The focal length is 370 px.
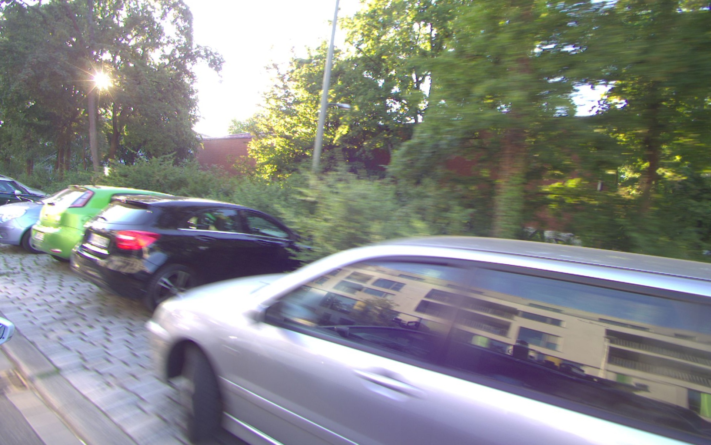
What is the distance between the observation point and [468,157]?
809cm

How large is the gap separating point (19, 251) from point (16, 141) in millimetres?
26685

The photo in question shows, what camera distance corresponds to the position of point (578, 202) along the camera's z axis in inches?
287

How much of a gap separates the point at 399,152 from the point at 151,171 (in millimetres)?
10151

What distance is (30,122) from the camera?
16736mm

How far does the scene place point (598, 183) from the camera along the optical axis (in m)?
8.32

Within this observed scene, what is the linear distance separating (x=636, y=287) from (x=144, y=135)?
21.0 meters

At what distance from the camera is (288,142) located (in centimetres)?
2212

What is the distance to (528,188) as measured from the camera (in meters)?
6.88

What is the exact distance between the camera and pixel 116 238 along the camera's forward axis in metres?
4.26

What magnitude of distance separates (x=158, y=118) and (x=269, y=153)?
652cm

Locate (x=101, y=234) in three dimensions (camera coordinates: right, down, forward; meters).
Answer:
(-3.14, 0.02, 4.49)

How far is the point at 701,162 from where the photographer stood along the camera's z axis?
6053mm

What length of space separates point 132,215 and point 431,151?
4492 millimetres

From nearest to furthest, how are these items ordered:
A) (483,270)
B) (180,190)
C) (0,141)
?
(483,270) → (180,190) → (0,141)

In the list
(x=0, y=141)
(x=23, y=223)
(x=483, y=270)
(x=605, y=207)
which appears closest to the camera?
(x=483, y=270)

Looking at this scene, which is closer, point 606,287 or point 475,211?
point 606,287

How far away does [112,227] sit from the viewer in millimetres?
4428

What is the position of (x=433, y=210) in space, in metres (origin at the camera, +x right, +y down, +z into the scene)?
(1.19, -0.34, 5.72)

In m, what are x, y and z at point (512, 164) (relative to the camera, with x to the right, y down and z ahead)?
(2.18, -0.92, 5.13)

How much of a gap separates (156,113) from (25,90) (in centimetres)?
554

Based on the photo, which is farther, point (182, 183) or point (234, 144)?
point (234, 144)
